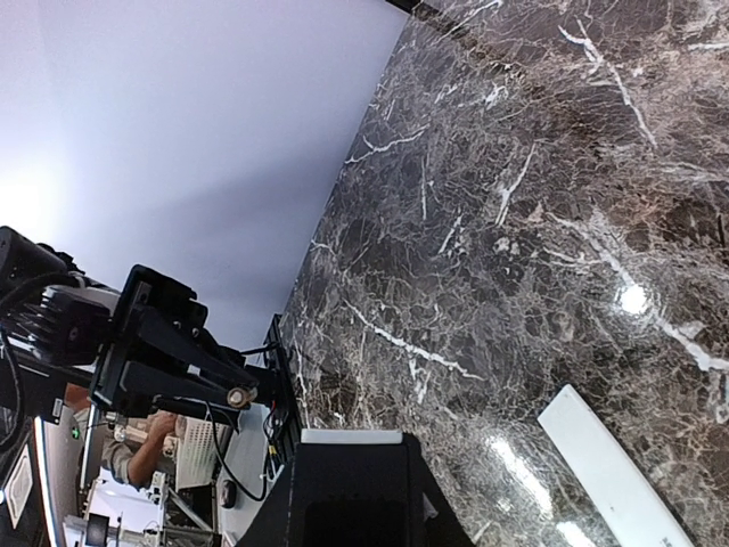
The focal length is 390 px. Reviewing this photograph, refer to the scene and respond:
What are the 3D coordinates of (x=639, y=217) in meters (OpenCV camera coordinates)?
(0.157, -0.031, 0.173)

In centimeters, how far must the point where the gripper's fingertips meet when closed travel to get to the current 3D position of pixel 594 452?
14.2

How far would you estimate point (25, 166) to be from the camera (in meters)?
0.566

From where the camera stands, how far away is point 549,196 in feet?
0.791

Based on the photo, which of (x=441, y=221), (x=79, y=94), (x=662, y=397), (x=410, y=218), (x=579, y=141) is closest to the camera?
(x=662, y=397)

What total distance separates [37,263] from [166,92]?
0.537 metres

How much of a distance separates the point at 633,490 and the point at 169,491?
13.884 feet

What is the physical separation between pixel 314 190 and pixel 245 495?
2.013 feet

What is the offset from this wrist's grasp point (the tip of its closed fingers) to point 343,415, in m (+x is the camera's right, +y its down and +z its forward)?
(-0.012, 0.105, 0.323)

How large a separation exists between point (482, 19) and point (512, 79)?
14.7 centimetres

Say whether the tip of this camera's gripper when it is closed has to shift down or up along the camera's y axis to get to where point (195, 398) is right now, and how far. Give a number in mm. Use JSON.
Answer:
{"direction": "down", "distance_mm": 20}

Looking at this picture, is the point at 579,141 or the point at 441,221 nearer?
the point at 579,141

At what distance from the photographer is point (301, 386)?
56.2 cm

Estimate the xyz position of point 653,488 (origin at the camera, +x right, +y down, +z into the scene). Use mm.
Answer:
(136, 97, 123)

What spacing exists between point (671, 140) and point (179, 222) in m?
0.747

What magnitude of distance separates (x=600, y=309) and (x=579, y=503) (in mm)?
105

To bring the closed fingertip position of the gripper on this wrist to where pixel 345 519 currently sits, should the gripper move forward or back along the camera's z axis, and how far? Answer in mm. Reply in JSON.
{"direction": "back", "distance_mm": 37}

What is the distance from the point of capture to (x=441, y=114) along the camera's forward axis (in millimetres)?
417

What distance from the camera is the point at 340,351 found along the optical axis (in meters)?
0.478

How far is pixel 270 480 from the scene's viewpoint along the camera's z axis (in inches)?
21.94

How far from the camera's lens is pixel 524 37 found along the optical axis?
30.3cm

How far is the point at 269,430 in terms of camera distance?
612 millimetres

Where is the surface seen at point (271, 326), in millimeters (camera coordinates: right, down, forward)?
(-177, 112, 827)

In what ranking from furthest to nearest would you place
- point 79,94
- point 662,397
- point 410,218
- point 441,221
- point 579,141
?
point 79,94 → point 410,218 → point 441,221 → point 579,141 → point 662,397

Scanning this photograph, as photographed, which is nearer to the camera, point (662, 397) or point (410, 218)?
point (662, 397)

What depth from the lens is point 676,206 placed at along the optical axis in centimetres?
15.2

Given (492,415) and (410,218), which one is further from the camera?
(410,218)
